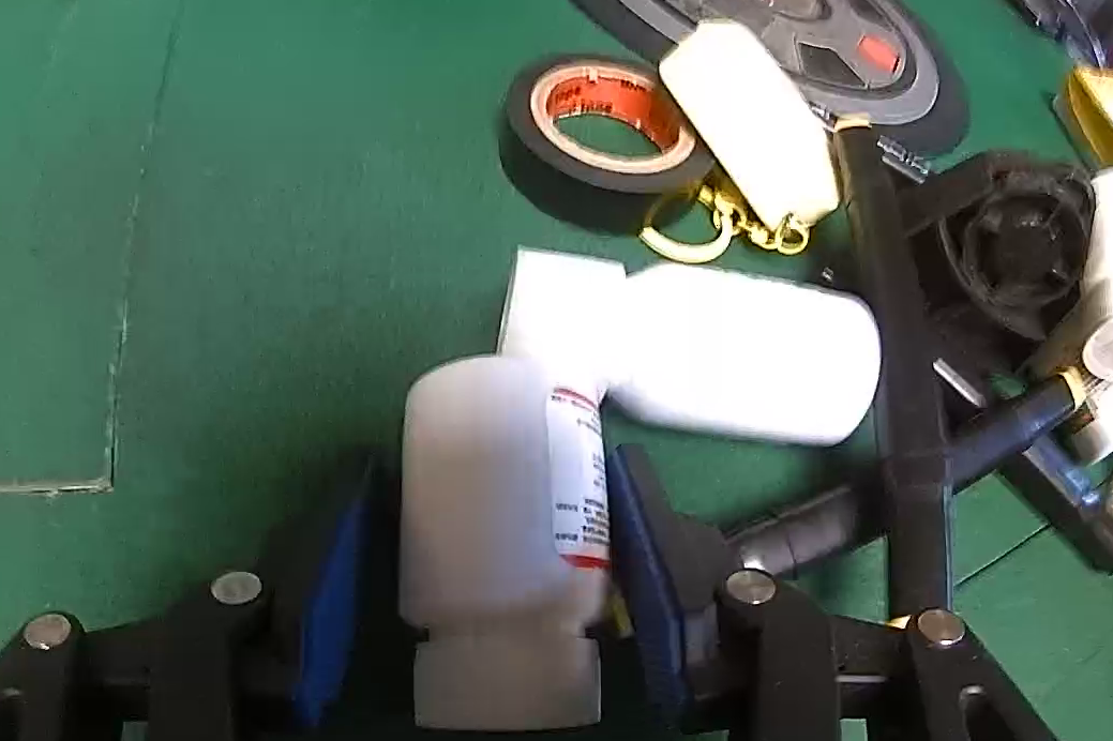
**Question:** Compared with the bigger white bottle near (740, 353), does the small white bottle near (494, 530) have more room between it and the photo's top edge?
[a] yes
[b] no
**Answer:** [a] yes

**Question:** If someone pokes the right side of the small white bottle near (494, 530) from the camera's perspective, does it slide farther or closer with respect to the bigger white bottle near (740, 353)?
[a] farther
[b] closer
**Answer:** [a] farther

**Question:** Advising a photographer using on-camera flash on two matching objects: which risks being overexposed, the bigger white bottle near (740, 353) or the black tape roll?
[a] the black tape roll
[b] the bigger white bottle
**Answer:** [b] the bigger white bottle

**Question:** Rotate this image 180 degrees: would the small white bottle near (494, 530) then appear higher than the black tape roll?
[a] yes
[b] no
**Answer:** [a] yes

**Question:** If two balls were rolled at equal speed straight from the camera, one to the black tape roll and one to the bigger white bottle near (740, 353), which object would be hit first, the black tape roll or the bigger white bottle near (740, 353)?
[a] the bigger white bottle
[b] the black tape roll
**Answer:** [a] the bigger white bottle

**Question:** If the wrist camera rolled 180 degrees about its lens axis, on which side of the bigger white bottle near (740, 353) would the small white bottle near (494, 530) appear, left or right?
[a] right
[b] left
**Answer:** [a] right

